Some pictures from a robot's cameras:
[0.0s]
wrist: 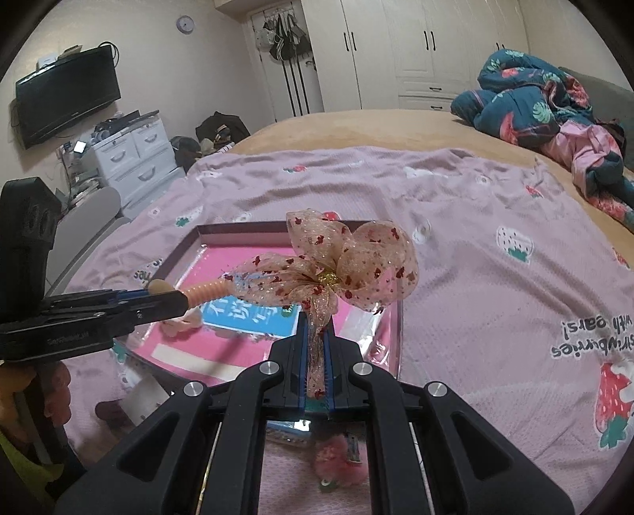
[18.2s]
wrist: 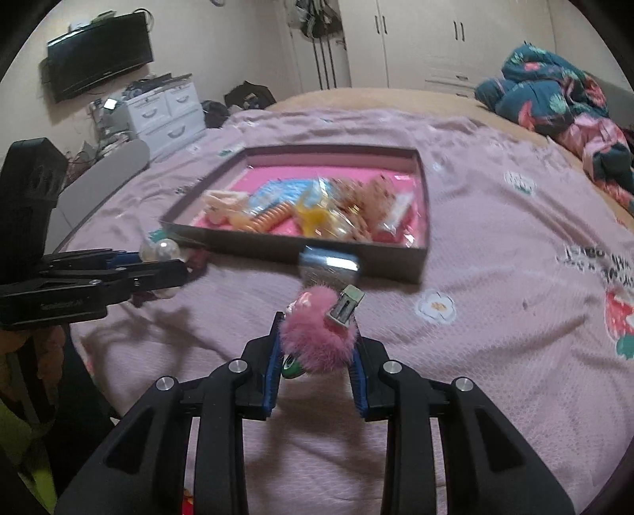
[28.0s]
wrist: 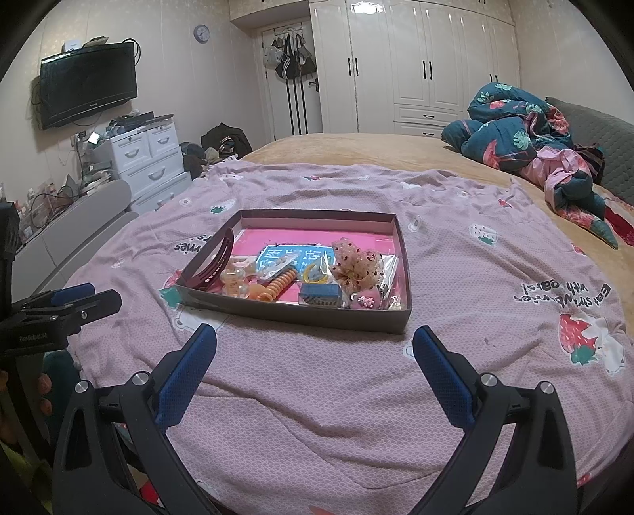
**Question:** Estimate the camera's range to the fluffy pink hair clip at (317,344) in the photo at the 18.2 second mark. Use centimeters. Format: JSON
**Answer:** {"estimate_cm": 9.1}

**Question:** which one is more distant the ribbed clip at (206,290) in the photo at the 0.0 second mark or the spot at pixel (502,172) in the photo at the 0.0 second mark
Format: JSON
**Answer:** {"estimate": "spot at pixel (502,172) in the photo at the 0.0 second mark"}

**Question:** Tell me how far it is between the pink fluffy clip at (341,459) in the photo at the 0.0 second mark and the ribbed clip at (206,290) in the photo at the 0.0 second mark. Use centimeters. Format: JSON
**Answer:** {"estimate_cm": 15.0}

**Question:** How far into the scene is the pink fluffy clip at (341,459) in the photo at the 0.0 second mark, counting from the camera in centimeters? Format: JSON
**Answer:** {"estimate_cm": 11.5}

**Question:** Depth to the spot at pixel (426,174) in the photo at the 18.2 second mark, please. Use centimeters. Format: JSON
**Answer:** {"estimate_cm": 31.5}

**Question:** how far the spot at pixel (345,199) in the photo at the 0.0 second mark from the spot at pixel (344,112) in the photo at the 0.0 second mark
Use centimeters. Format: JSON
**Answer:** {"estimate_cm": 123.8}

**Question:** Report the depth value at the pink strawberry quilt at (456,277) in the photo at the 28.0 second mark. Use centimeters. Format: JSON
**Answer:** {"estimate_cm": 30.9}

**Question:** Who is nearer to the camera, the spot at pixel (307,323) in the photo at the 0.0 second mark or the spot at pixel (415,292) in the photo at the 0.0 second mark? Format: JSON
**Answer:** {"estimate": "spot at pixel (307,323) in the photo at the 0.0 second mark"}

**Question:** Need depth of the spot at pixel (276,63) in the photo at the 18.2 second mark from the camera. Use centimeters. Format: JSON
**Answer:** {"estimate_cm": 233.1}

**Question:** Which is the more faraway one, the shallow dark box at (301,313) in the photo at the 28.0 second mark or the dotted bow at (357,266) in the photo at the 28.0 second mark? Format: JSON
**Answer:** {"estimate": "dotted bow"}

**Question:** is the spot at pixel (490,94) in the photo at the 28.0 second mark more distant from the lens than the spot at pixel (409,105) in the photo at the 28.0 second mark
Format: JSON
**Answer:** {"estimate": false}

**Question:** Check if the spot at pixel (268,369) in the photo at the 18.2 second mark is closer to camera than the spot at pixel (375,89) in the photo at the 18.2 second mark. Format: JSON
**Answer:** {"estimate": true}

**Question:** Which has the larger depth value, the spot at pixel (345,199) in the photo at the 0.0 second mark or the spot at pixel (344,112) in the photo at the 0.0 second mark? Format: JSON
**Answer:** {"estimate": "spot at pixel (344,112) in the photo at the 0.0 second mark"}

